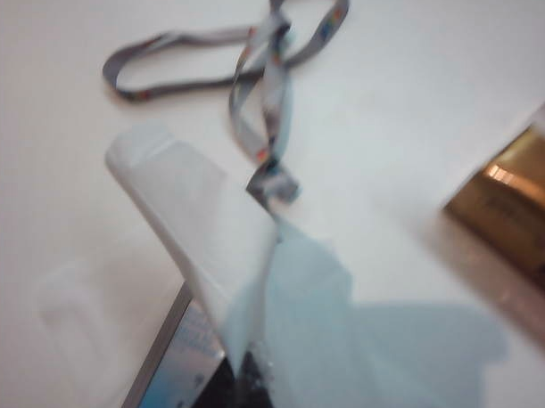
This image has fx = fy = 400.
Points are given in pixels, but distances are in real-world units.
As the crow flies, the spot at 543,261 to the spot at 184,363 is 7.7in.
The camera sees the spot at 456,110 at a depth of 10.6in.
The spot at 483,86 sits 10.7in from the camera.
The spot at 530,34 and the spot at 483,86 are 2.2in apart.
The direct distance between the spot at 456,110 and the spot at 389,85 works out to 1.9in.
The distance from the camera to the spot at 408,348 is 8.8in.
Of the spot at 530,34 and the spot at 543,261, the more remote from the camera is the spot at 530,34.
The spot at 184,363 has a depth from the camera of 9.1in.
